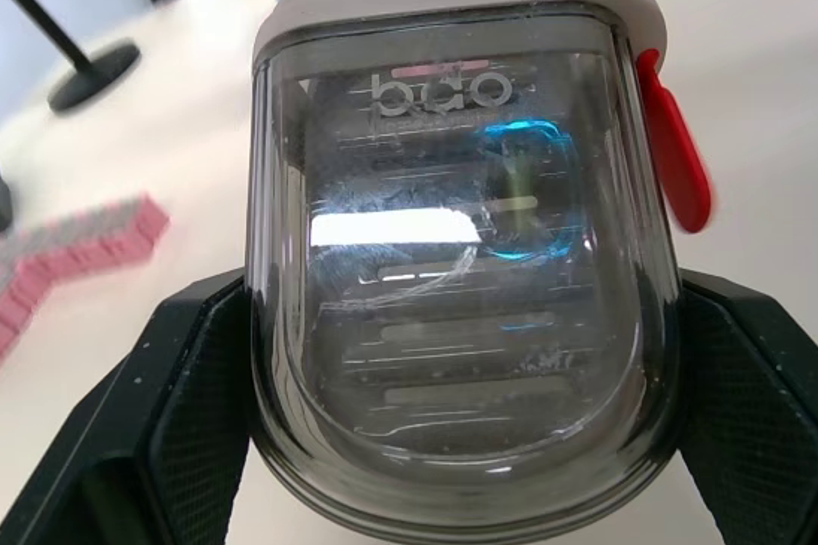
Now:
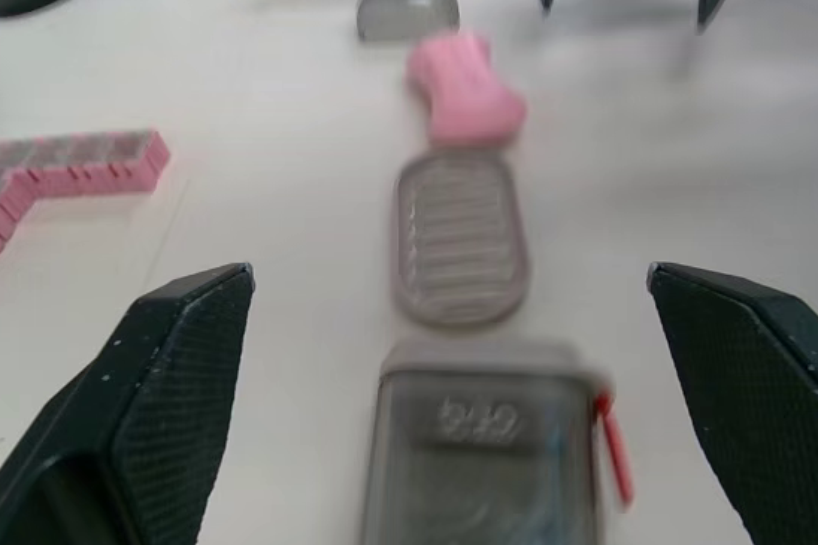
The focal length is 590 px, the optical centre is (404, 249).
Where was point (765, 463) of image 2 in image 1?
on the gripper
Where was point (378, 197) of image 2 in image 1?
hidden
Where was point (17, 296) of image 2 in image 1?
[18, 391]
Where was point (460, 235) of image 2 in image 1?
hidden
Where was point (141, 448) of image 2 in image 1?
on the gripper
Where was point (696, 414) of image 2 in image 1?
on the gripper
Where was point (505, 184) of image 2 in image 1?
hidden
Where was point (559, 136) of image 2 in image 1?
hidden
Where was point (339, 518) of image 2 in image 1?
out of view
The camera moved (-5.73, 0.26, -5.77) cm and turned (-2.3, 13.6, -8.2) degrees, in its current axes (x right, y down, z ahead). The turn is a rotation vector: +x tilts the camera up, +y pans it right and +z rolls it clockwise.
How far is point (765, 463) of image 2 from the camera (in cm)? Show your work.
In image 1: it moves with the camera, so can't triangulate
Estimated depth ≈ 7.0 cm
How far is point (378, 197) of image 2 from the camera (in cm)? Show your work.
In image 1: hidden, so can't triangulate
Estimated depth ≈ 28.1 cm
